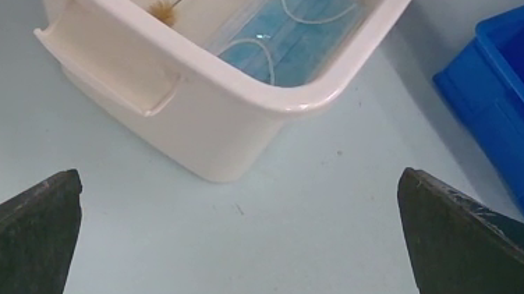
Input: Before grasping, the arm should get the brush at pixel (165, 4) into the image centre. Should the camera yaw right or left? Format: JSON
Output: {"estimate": "left"}
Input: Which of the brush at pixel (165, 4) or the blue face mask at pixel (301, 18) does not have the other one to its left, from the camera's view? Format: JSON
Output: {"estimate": "the brush"}
